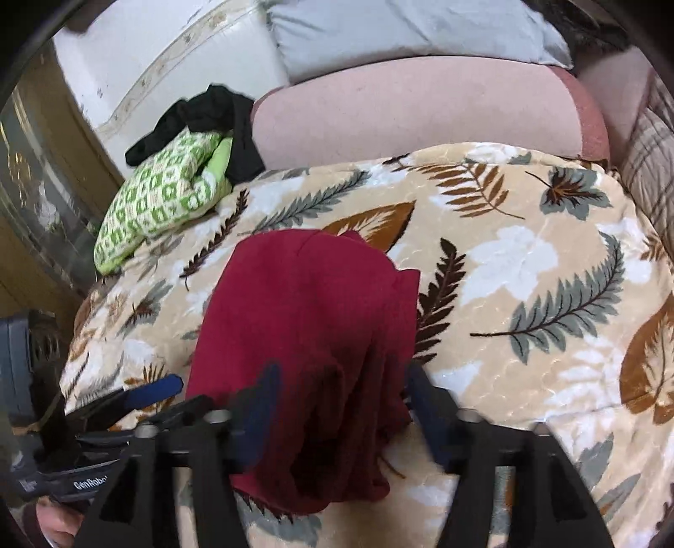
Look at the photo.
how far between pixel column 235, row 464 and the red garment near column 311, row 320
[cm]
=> I'd say 13.8cm.
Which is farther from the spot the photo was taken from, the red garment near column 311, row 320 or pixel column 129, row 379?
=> That's pixel column 129, row 379.
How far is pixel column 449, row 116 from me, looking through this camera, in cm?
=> 31.0cm.
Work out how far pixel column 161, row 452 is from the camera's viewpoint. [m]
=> Roughly 0.056m from the viewpoint.
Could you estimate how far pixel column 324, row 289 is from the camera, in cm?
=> 20.6cm from the camera.
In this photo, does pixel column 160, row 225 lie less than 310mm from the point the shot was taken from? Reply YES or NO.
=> NO
